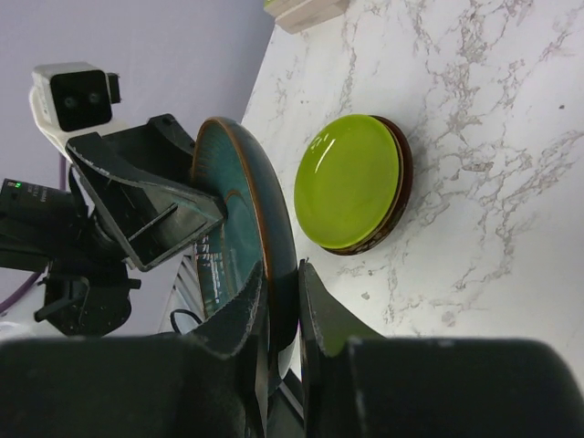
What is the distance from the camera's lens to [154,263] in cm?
23.6

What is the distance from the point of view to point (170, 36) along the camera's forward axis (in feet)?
2.002

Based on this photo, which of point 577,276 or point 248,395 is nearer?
point 248,395

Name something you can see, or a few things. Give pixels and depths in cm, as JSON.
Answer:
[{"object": "dark plate", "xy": [406, 174], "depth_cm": 34.0}]

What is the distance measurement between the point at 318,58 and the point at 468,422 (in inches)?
21.92

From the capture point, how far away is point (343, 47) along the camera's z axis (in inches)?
19.03

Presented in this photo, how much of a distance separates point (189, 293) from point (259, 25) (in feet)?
1.791

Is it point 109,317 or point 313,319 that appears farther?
point 109,317

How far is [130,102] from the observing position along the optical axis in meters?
0.614

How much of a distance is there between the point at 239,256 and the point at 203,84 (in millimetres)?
557

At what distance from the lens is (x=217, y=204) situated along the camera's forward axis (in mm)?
203

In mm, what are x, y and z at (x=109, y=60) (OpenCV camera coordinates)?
(-294, -260, 577)

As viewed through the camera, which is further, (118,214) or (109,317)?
(109,317)

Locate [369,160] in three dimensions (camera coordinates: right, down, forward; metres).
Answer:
(0.086, -0.065, 0.389)

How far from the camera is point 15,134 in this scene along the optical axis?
546 millimetres

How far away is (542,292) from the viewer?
0.842 ft

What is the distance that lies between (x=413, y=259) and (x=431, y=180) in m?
0.079

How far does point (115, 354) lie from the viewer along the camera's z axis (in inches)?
1.32
